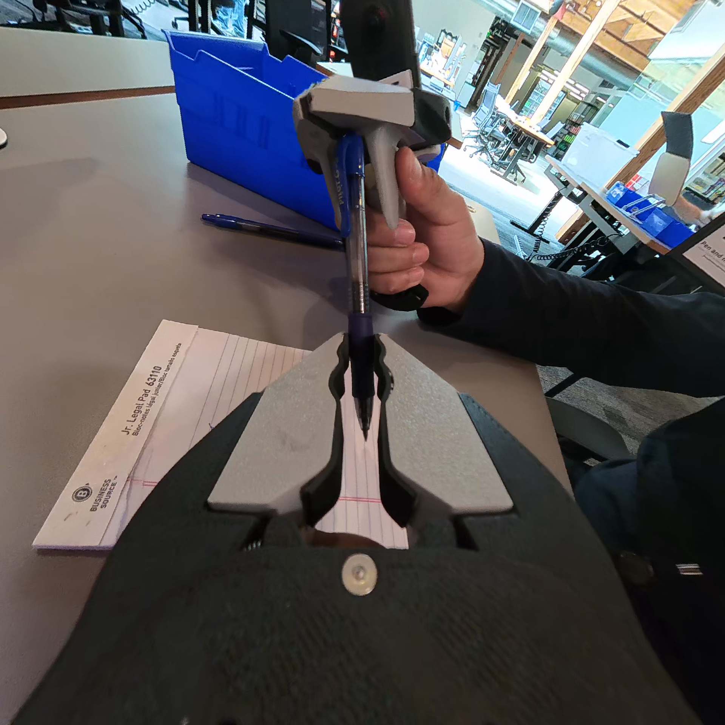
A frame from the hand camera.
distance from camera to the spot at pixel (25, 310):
17.3 cm
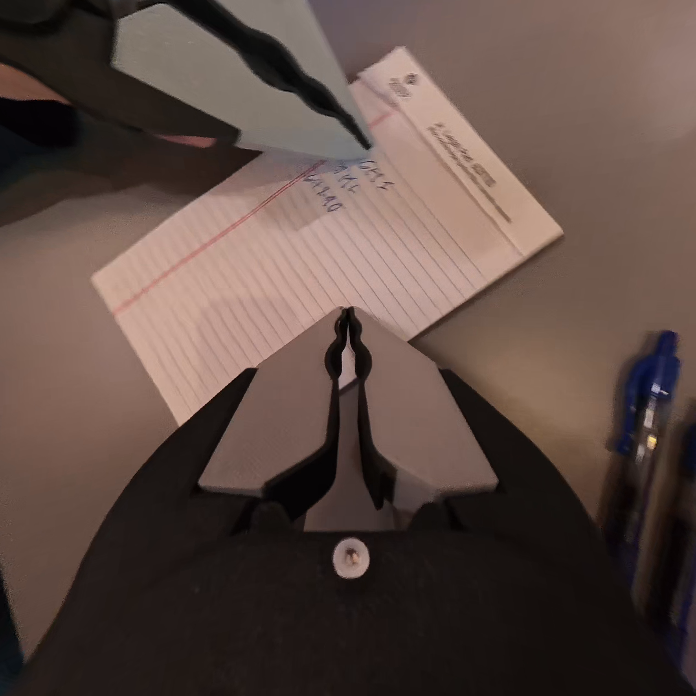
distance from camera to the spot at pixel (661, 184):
14.3 cm
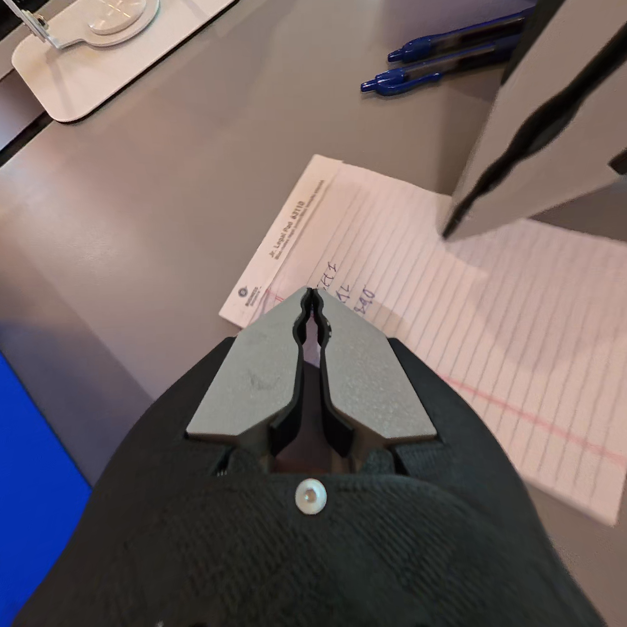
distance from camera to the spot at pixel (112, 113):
23.5 cm
